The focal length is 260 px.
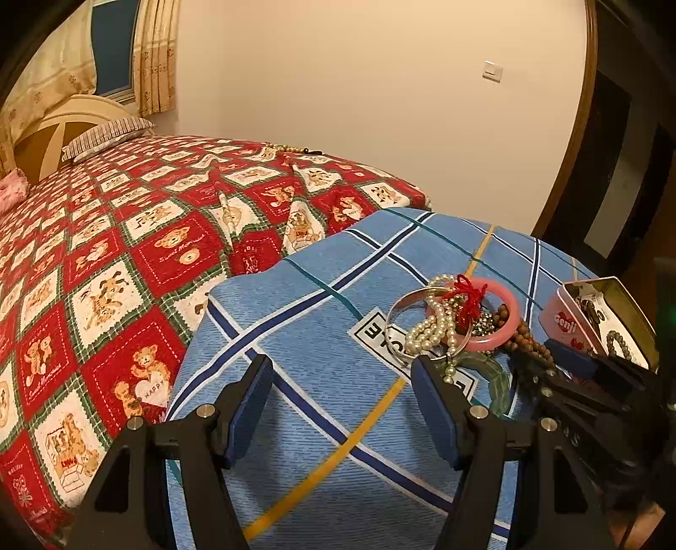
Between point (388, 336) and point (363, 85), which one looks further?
point (363, 85)

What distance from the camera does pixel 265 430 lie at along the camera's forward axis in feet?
0.357

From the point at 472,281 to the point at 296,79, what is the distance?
1633 mm

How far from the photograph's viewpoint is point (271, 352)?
13.3cm

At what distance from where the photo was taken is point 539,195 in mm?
909

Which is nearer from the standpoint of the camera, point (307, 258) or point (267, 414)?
point (267, 414)

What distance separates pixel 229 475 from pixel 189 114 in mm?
2278

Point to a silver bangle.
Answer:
(397, 313)

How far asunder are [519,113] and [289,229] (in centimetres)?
122.1

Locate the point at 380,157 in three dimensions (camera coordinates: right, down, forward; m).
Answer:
(0.215, -0.723, 1.256)

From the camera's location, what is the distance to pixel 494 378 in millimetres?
151

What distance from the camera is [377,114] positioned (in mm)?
1112

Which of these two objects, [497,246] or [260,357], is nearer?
[260,357]

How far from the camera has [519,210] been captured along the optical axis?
101.8 cm

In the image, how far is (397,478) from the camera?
0.336 ft

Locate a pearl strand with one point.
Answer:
(435, 330)

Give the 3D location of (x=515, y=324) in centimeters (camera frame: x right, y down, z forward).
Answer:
(12.9, 2.4, 15.9)

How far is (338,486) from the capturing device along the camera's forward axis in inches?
3.80

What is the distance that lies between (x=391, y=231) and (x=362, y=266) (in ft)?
0.225
